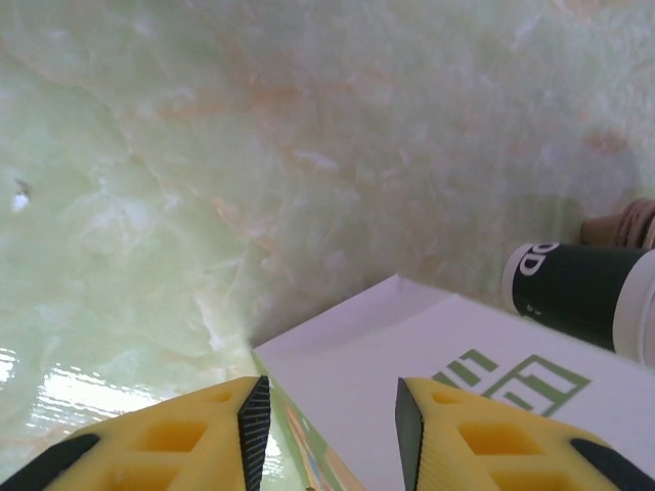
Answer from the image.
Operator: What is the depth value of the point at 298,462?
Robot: About 0.258 m.
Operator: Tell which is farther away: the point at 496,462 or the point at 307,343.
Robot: The point at 307,343.
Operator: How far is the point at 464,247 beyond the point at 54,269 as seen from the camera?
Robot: About 0.123 m.
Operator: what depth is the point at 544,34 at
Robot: About 0.317 m.
